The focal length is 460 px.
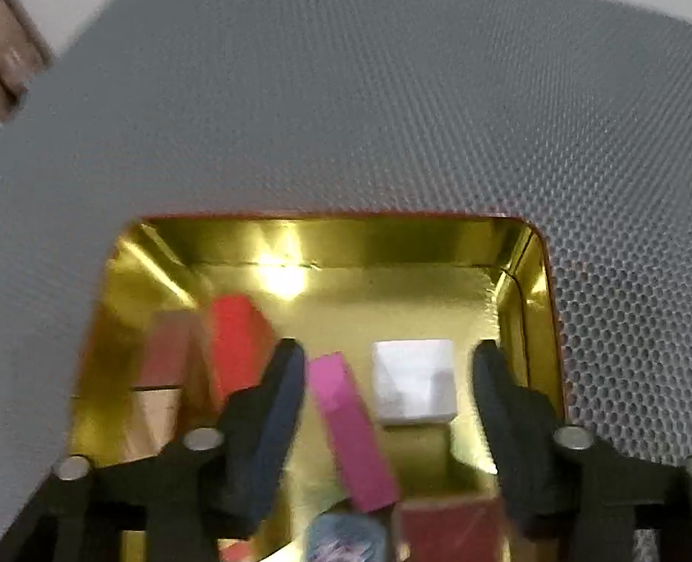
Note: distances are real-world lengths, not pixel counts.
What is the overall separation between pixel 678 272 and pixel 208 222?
0.732 feet

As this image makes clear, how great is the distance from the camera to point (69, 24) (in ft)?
1.460

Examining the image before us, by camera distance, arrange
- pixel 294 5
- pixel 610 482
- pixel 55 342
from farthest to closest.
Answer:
1. pixel 294 5
2. pixel 55 342
3. pixel 610 482

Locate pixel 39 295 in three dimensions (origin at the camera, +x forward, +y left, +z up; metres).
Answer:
(0.240, 0.192, -0.015)

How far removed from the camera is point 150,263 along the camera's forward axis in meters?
0.208

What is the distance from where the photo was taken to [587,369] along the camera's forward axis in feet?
0.581

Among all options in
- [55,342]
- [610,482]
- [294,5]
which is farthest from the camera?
[294,5]

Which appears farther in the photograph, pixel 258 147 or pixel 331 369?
pixel 258 147

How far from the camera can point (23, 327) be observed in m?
0.234

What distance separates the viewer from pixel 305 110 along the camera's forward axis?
25.9cm

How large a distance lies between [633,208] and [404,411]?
15.4 centimetres

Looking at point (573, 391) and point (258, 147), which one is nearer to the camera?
point (573, 391)

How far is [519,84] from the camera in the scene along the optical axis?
0.243 meters

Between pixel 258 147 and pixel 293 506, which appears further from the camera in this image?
pixel 258 147

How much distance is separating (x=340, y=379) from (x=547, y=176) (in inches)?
5.73

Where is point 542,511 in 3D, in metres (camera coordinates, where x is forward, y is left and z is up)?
(0.068, -0.033, -0.042)

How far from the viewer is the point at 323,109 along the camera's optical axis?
0.257m

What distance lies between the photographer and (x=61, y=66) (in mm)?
341

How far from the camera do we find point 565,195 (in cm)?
21.0

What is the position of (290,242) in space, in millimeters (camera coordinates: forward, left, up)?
(197, 24, 16)

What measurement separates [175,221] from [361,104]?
5.17 inches

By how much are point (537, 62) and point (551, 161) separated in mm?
83

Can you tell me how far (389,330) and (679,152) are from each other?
198 millimetres
